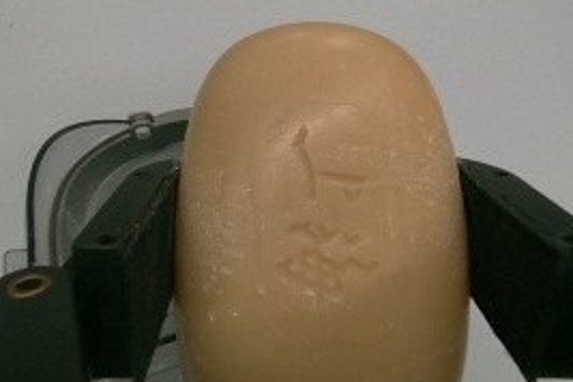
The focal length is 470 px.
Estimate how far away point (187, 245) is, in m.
0.080
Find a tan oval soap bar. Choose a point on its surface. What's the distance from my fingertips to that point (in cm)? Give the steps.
Where the fingertips would meet: pixel (306, 196), depth ≈ 11.4 cm
Tan oval soap bar: pixel (320, 256), depth ≈ 7.2 cm
Forward = object depth − fingertip depth = 7.2 − 11.4 = -4.2 cm
Right of the fingertips ≈ -0.1 cm
Down from the fingertips ≈ 0.7 cm
Straight-line distance = √(forward² + right² + down²) = √((-4.2)² + (-0.1)² + 0.7²) = 4.3 cm
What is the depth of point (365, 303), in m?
0.071
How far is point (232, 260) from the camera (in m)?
0.074
